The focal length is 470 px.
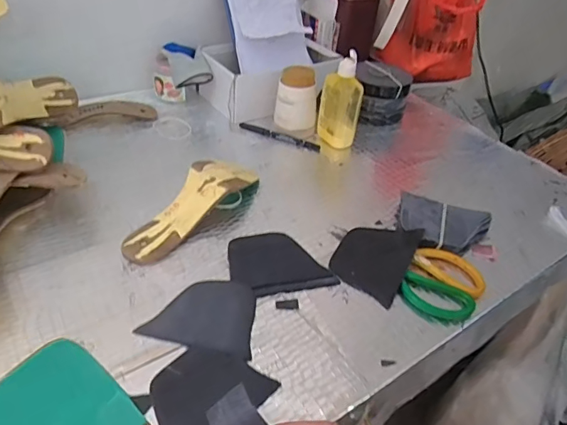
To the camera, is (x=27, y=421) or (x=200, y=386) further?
(x=200, y=386)

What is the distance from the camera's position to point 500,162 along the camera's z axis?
78.7cm

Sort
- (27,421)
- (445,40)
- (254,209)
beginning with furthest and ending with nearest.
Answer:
(445,40)
(254,209)
(27,421)

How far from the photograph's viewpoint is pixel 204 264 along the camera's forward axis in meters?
0.552

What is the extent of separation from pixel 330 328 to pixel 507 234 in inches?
11.91

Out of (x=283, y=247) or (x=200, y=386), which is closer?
(x=200, y=386)

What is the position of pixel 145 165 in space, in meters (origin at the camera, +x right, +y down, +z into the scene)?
(-0.208, -0.071, 0.709)

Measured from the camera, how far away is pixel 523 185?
73.7 centimetres

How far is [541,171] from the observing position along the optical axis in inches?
30.59

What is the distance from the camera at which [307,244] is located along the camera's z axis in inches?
23.26

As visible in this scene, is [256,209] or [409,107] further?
[409,107]

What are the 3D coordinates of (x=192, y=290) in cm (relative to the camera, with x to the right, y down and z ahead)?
(-9.9, 8.6, 51.5)

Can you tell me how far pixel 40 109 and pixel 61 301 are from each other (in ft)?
0.889

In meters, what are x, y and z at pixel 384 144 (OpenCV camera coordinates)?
(0.187, -0.126, 0.872)

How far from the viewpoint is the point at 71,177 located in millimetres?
586

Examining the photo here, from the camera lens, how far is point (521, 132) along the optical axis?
1.455m

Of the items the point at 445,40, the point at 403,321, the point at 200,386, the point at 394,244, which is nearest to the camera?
the point at 200,386

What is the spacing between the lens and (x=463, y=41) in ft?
2.998

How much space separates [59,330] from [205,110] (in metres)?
0.497

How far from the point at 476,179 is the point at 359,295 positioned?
0.348 metres

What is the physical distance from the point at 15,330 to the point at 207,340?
187mm

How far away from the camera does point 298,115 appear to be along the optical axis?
2.571 feet

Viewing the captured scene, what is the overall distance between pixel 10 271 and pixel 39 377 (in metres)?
0.341
